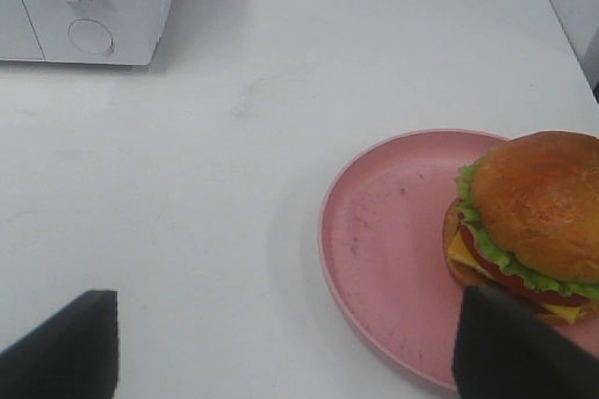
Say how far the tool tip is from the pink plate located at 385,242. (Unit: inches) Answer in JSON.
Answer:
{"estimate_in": 11.5}
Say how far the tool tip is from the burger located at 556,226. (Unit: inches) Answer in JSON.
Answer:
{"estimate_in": 9.2}
